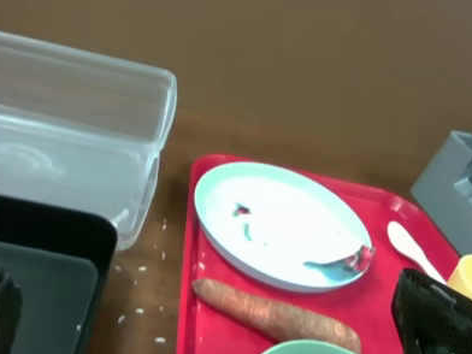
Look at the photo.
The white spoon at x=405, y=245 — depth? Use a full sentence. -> Seen from the camera, the white spoon at x=405, y=245 lies at a depth of 42.5 cm.
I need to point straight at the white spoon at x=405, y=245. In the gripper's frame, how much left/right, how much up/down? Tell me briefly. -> Move the gripper 21.7 cm right and 20.8 cm down.
